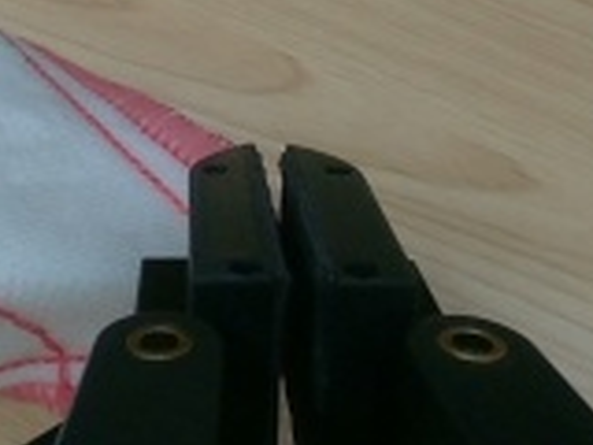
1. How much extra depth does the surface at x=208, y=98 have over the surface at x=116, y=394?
4.1 inches farther.
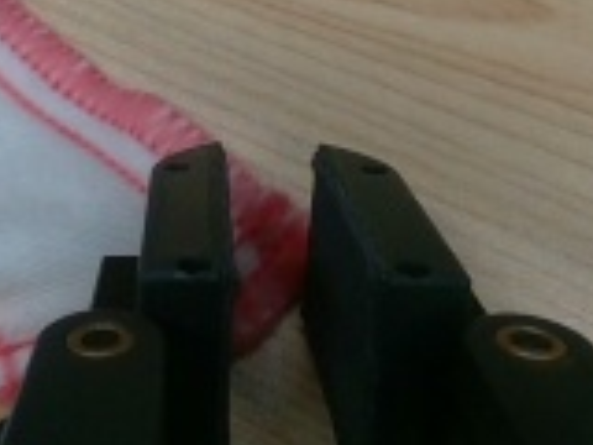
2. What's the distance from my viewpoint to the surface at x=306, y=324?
The depth is 3.8 inches.
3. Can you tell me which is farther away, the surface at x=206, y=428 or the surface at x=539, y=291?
The surface at x=539, y=291 is more distant.
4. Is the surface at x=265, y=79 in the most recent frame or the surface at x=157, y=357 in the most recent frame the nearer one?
Pretty sure it's the surface at x=157, y=357 in the most recent frame.
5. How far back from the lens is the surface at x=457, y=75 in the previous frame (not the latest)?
Maybe 7.0 inches.
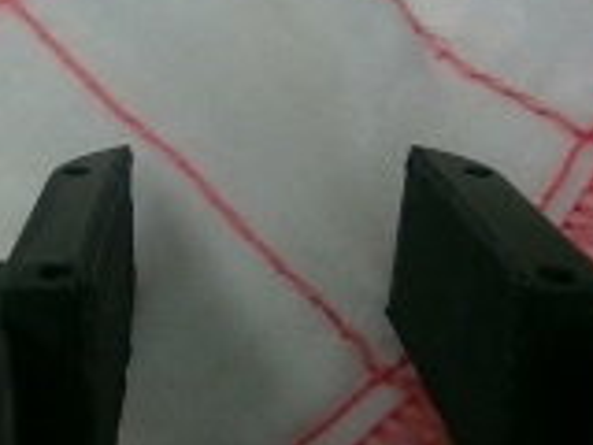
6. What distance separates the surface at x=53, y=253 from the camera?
I'd say 3.0 inches.
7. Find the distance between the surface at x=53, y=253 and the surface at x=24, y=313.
About 0.3 inches apart.
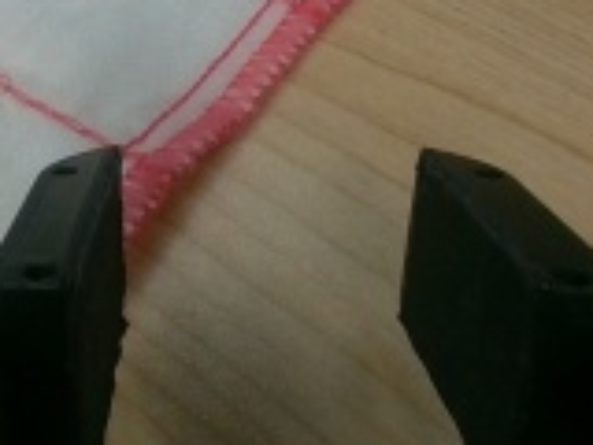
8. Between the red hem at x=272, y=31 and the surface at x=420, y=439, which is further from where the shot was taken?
That's the red hem at x=272, y=31.
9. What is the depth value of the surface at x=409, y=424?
About 4.7 inches from the camera.
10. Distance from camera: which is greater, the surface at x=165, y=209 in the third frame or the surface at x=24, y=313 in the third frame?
That's the surface at x=165, y=209 in the third frame.
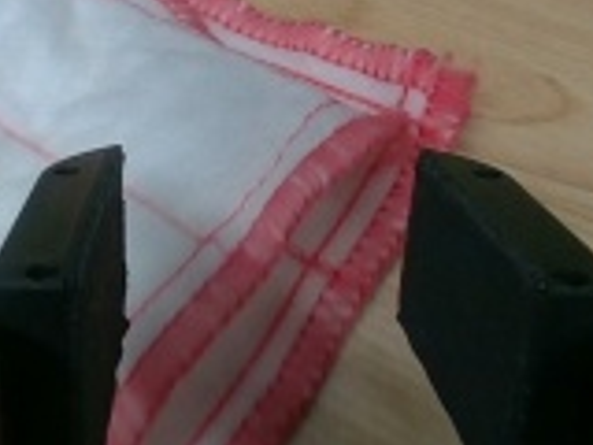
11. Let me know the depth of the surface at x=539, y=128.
It's 5.9 inches away.
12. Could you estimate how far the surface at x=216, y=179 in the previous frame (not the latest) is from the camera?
It's 5.3 inches away.
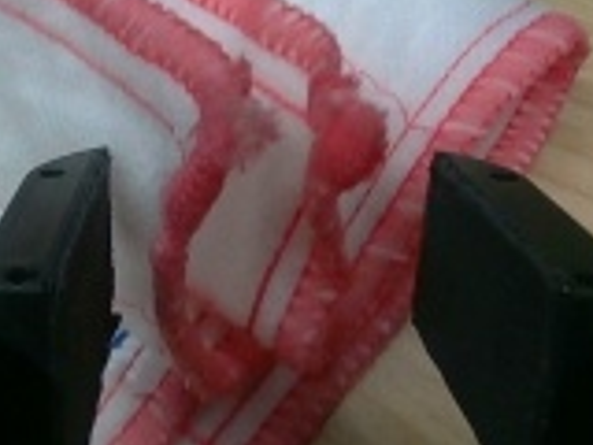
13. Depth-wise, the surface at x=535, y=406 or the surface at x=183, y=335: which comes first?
the surface at x=535, y=406
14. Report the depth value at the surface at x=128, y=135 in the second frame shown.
About 4.1 inches from the camera.
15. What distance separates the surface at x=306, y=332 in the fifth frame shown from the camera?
That's 5.2 inches.
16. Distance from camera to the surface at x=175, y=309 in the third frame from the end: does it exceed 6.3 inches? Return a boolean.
False
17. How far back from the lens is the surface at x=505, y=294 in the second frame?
Maybe 4.7 inches.
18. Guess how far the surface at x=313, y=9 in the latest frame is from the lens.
Looks like 5.4 inches.
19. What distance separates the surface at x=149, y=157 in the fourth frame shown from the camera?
Roughly 5.3 inches.
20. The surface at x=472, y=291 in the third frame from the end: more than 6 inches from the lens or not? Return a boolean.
False
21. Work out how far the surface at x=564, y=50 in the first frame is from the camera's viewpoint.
It's roughly 7.3 inches from the lens.
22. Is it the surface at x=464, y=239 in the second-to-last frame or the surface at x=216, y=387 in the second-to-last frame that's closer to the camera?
It's the surface at x=464, y=239 in the second-to-last frame.
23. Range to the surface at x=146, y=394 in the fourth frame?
I'd say 4.6 inches.
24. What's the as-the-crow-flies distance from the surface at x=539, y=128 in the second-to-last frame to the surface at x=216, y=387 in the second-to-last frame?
Roughly 2.9 inches.
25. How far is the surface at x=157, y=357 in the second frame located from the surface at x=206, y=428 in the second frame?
It comes to 0.5 inches.
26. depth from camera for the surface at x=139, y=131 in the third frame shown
5.4 inches.
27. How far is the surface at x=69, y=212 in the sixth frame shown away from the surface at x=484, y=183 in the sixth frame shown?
It's about 1.8 inches.
